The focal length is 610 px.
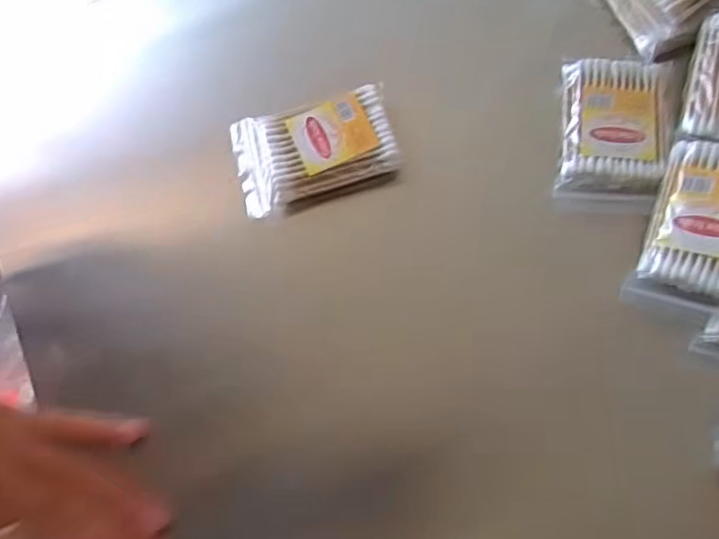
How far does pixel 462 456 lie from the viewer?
72.2 centimetres

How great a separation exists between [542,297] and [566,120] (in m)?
0.398

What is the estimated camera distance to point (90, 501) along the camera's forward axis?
0.281 metres

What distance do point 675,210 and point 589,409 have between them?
46.0 centimetres

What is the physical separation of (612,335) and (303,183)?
49.8 cm

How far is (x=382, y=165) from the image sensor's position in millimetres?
335

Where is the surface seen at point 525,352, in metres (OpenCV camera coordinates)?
(0.198, 0.099, 0.726)

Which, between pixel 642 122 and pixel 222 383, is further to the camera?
pixel 222 383

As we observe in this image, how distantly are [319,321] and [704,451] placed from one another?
45.0cm

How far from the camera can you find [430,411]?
2.404 ft

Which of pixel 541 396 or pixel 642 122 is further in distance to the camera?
pixel 541 396

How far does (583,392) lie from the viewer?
714 mm

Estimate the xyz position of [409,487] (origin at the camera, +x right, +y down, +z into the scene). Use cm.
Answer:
(5.8, 25.5, 71.0)

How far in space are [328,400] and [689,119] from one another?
50.1 centimetres

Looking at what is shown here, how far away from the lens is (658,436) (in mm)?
689

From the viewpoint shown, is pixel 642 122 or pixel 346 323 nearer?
pixel 642 122

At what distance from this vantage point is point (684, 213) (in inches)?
11.97

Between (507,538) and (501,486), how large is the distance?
0.181 feet

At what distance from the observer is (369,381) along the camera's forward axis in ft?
2.391

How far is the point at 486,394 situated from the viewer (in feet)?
2.397

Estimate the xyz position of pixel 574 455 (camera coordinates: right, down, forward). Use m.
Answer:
(0.251, 0.217, 0.708)
